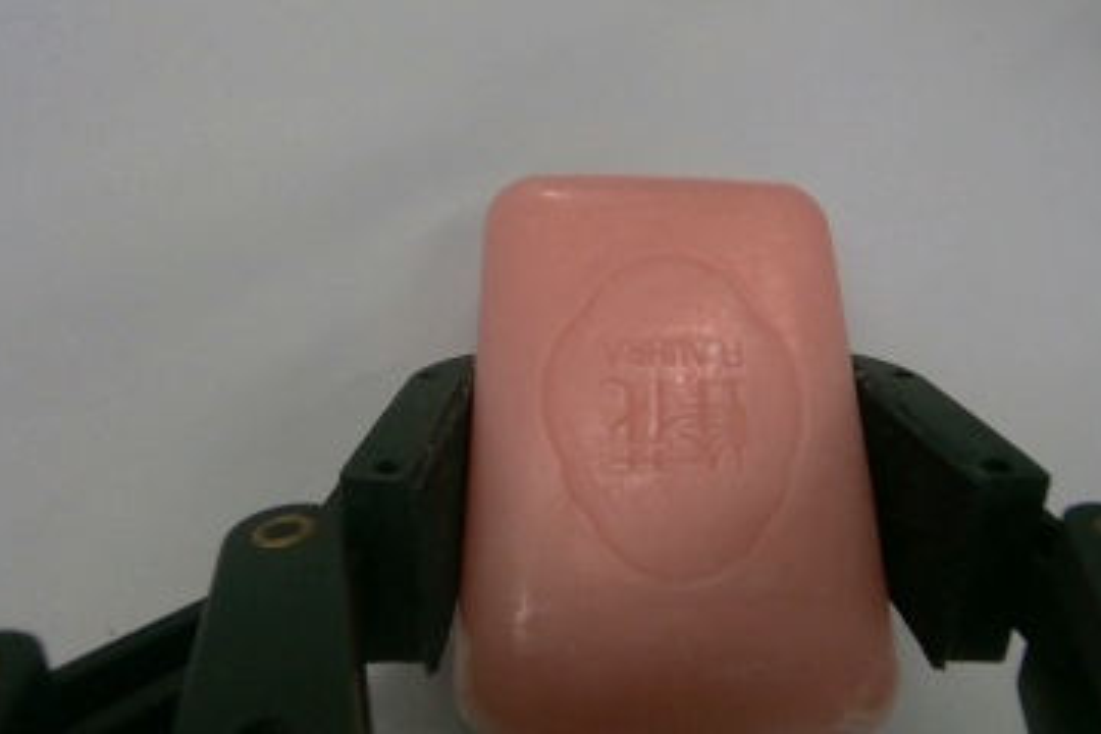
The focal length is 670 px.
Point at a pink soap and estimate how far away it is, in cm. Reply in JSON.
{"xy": [674, 604], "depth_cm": 7.5}
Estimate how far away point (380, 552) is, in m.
0.069
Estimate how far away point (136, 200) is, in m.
0.128
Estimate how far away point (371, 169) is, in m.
0.132
